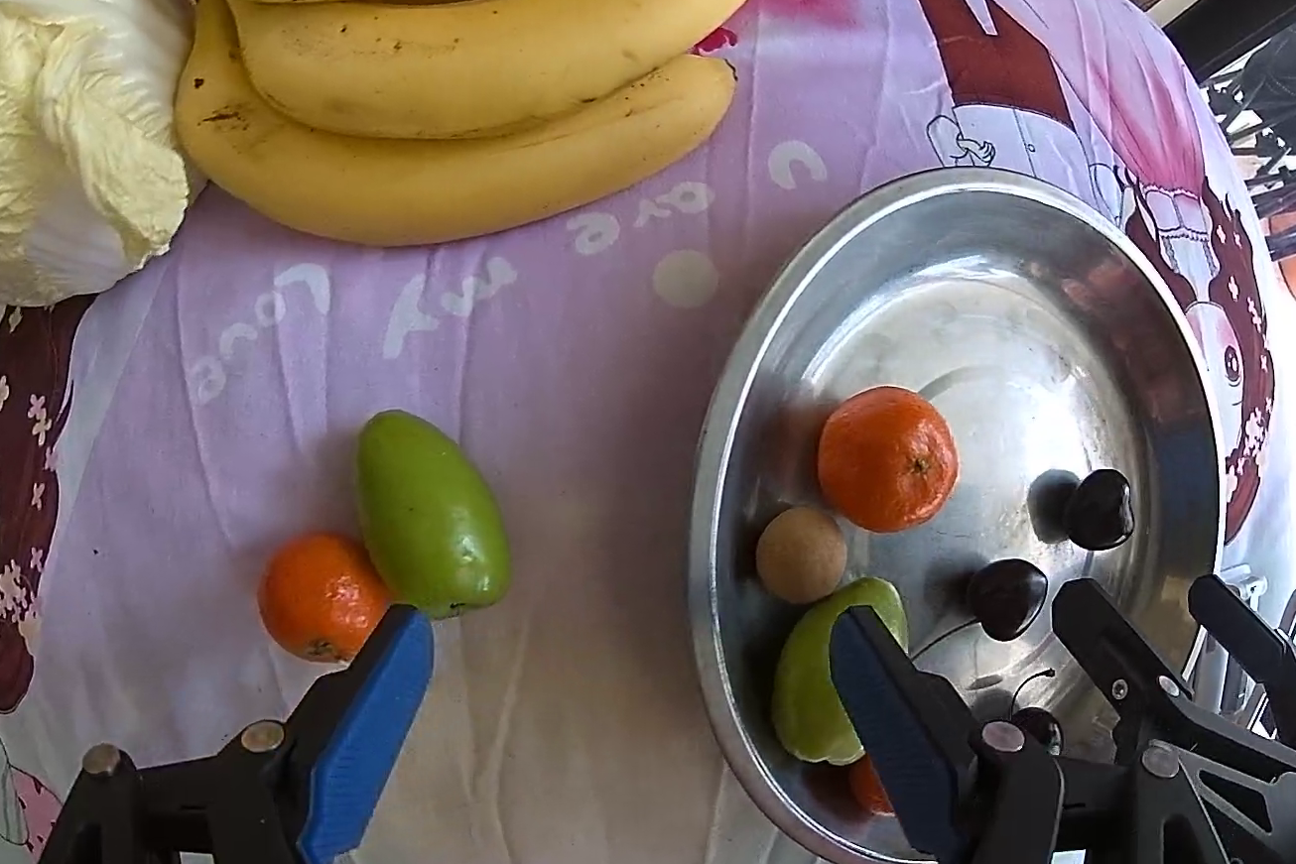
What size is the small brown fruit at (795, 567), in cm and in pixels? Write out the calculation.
Physical size ≈ 2.6 cm
Edge pixels: (780, 598), (823, 513)
Size in the image = √((823 - 780)² + (598 - 513)²) = 95 px
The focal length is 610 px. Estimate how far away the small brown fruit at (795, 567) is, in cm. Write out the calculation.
Distance from the camera = focal length × physical size / size in the image = 610 × 2.6 / 95 = 16.7 cm
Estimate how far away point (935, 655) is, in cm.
18.0
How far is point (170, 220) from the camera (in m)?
0.10
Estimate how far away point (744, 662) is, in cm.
15.5
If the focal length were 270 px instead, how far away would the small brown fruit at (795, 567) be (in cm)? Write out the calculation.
Distance from the camera = focal length × physical size / size in the image = 270 × 2.6 / 95 = 7.4 cm
